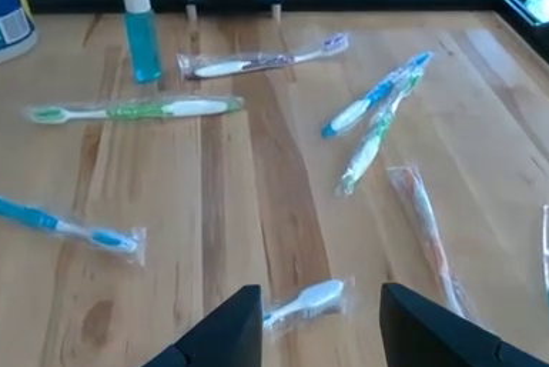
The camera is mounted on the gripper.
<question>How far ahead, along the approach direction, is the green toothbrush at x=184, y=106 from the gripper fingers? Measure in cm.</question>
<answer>About 35 cm.</answer>
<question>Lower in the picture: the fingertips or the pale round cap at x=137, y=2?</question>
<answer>The fingertips are lower in the picture.</answer>
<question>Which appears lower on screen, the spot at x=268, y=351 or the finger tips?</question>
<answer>In the photo, the spot at x=268, y=351 appears lower than the finger tips.</answer>
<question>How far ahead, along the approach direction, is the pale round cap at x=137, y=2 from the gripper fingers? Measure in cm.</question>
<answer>About 36 cm.</answer>
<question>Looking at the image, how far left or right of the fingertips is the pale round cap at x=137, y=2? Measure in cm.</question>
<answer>My estimate is 14 cm to the left.</answer>
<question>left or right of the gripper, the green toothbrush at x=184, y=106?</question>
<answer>Left, I think.</answer>
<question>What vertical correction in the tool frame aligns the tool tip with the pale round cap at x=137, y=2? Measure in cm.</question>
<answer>You'd move 10 cm up.</answer>
